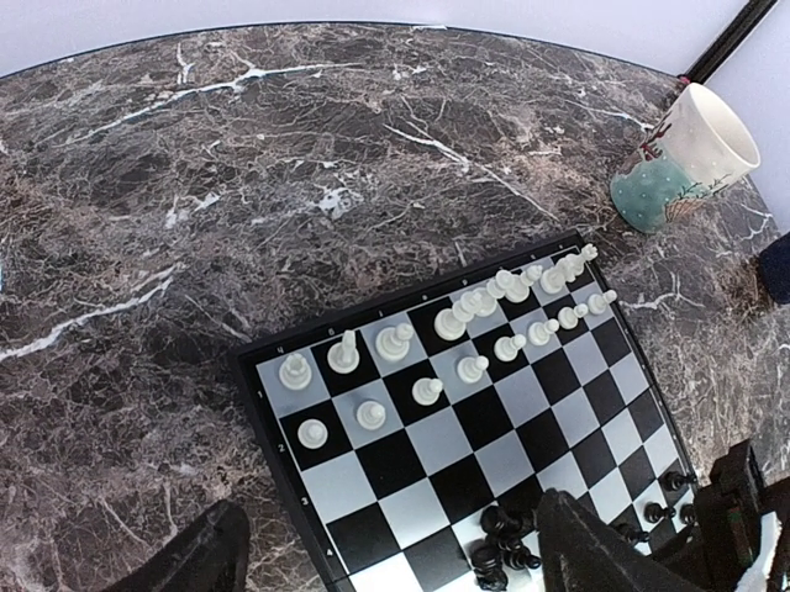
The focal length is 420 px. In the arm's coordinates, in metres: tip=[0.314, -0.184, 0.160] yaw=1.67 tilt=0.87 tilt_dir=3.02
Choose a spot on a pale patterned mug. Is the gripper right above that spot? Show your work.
Pale patterned mug: pixel (700, 148)
Spot straight below the gripper: (333, 497)
Offset right in the picture ≈ 0.264 m
Offset up in the picture ≈ 0.223 m
Picture right, in the arm's axes = (cos(yaw), sin(yaw)) = (cos(1.67), sin(1.67)) = (-0.099, 0.995)
Picture up, in the arm's axes = (-sin(yaw), cos(yaw)) = (-0.995, -0.099)
Move = offset right × picture right + offset up × picture up = 0.264 × (-0.099, 0.995) + 0.223 × (-0.995, -0.099) = (-0.248, 0.241) m
Goal = tip + move = (0.314, -0.184) + (-0.248, 0.241) = (0.066, 0.057) m
Distance to move = √((-0.248)² + 0.241²) = 0.346 m
Lined up (within 0.02 m)? 0.346 ≥ 0.02, so no
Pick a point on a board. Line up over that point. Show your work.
Board: pixel (385, 502)
Spot straight below the gripper: (333, 497)
Offset right in the picture ≈ 0.029 m
Offset up in the picture ≈ -0.003 m
Picture right, in the arm's axes = (cos(yaw), sin(yaw)) = (cos(1.67), sin(1.67)) = (-0.099, 0.995)
Picture up, in the arm's axes = (-sin(yaw), cos(yaw)) = (-0.995, -0.099)
Move = offset right × picture right + offset up × picture up = 0.029 × (-0.099, 0.995) + (-0.003) × (-0.995, -0.099) = (0.000, 0.029) m
Goal = tip + move = (0.314, -0.184) + (0.000, 0.029) = (0.314, -0.155) m
Distance to move = √(0.000² + 0.029²) = 0.029 m
Already lined up (within 0.02 m)? 0.029 ≥ 0.02, so no
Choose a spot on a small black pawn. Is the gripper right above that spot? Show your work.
Small black pawn: pixel (654, 512)
Spot straight below the gripper: (333, 497)
Offset right in the picture ≈ 0.224 m
Offset up in the picture ≈ -0.035 m
Picture right, in the arm's axes = (cos(yaw), sin(yaw)) = (cos(1.67), sin(1.67)) = (-0.099, 0.995)
Picture up, in the arm's axes = (-sin(yaw), cos(yaw)) = (-0.995, -0.099)
Move = offset right × picture right + offset up × picture up = 0.224 × (-0.099, 0.995) + (-0.035) × (-0.995, -0.099) = (0.013, 0.226) m
Goal = tip + move = (0.314, -0.184) + (0.013, 0.226) = (0.327, 0.042) m
Distance to move = √(0.013² + 0.226²) = 0.226 m
Lined up (within 0.02 m)? 0.226 ≥ 0.02, so no
